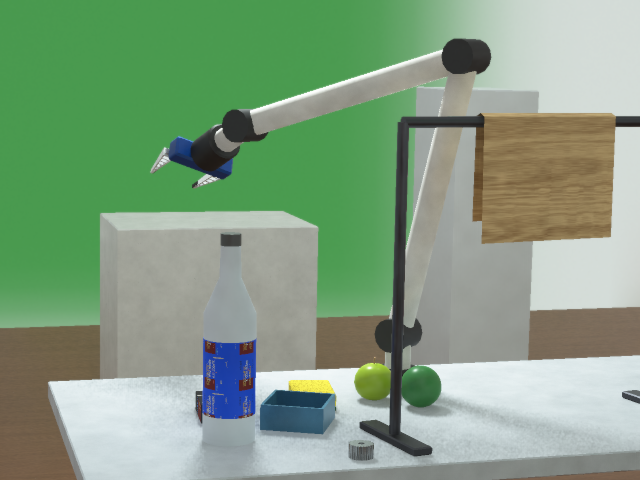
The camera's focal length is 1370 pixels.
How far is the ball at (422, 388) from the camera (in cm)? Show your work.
True size ≈ 6.3 cm
Edges: (422, 366), (422, 406)
Size in the image = 406 − 366 = 40 px
Distance = focal length × true size / size in the image = 1370 × 6.3 / 40 = 215.8 cm
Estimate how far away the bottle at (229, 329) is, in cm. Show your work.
True size ≈ 30.3 cm
Edges: (228, 445), (230, 232)
Size in the image = √((230 − 228)² + (445 − 232)²) = 213 px
Distance = focal length × true size / size in the image = 1370 × 30.3 / 213 = 194.9 cm
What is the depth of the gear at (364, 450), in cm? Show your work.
True size ≈ 3.5 cm
Edges: (348, 450), (373, 450)
Size in the image = 373 − 348 = 25 px
Distance = focal length × true size / size in the image = 1370 × 3.5 / 25 = 191.8 cm
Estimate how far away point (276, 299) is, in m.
4.808
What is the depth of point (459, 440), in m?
2.000
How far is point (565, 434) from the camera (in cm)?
204.4
